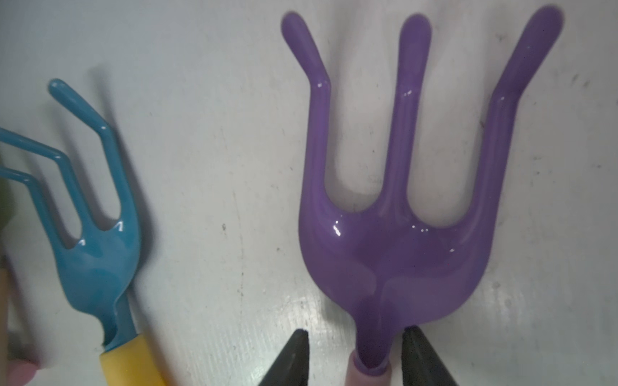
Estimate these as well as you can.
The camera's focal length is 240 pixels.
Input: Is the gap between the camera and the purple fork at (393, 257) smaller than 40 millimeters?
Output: no
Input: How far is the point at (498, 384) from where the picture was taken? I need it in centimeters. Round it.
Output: around 8 centimeters
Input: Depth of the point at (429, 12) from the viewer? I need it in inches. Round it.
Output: around 3 inches
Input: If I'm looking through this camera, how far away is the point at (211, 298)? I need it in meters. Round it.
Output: around 0.12 meters
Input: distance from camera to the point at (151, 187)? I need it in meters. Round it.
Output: around 0.13 meters
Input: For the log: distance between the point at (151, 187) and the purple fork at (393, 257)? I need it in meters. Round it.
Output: around 0.12 meters
